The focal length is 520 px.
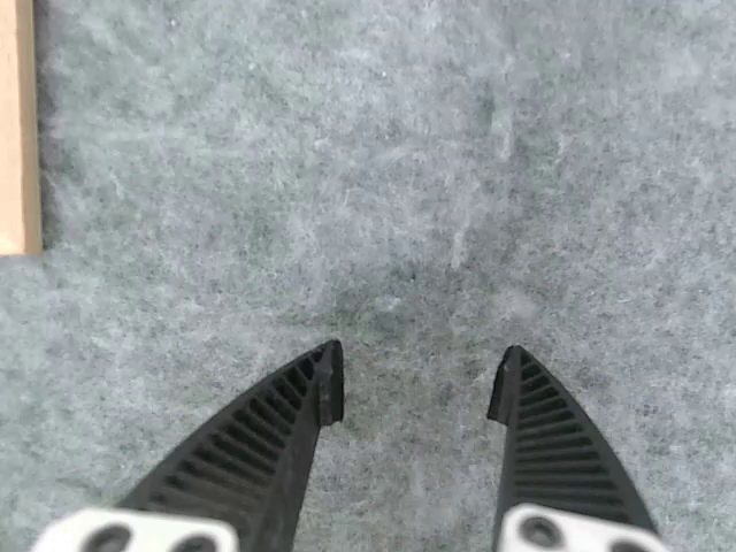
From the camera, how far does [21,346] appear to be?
0.126m

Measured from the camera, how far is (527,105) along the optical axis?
5.85 inches

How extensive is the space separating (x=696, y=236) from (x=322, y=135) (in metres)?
0.118

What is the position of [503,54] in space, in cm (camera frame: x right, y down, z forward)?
(3.9, -6.1, 14.7)

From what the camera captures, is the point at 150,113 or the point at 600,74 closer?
the point at 150,113

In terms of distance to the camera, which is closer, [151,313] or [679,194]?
[151,313]

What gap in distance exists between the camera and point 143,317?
131mm

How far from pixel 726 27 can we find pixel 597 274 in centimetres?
8.7

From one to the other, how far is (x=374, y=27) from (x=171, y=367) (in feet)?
0.342

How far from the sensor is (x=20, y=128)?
0.388 ft

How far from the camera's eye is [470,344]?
0.484 ft

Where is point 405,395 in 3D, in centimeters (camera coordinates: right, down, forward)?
(1.2, 3.4, 14.4)

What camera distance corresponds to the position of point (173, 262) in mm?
132

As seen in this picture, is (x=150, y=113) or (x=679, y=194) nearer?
(x=150, y=113)

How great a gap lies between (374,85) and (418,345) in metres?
0.072

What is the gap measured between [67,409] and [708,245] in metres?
0.187

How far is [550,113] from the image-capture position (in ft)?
0.492

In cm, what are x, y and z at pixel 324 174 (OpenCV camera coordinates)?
(-1.0, -2.6, 13.9)

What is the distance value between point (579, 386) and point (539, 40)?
3.96 inches

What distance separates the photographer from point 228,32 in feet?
0.440

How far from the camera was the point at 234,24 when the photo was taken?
13.4 cm
